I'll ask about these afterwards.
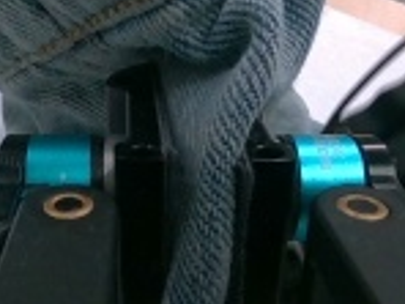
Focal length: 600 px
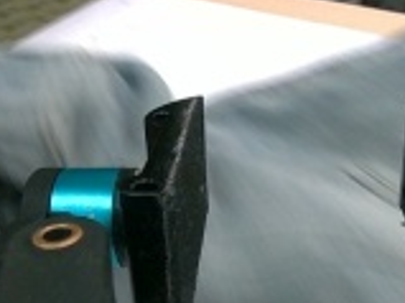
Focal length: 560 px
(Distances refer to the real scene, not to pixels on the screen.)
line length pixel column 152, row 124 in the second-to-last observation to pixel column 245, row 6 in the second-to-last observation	0.023 m
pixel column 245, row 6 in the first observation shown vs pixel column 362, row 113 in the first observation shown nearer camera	pixel column 245, row 6 in the first observation shown
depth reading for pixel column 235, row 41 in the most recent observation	0.406 m
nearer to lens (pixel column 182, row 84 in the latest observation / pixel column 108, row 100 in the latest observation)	pixel column 108, row 100 in the latest observation
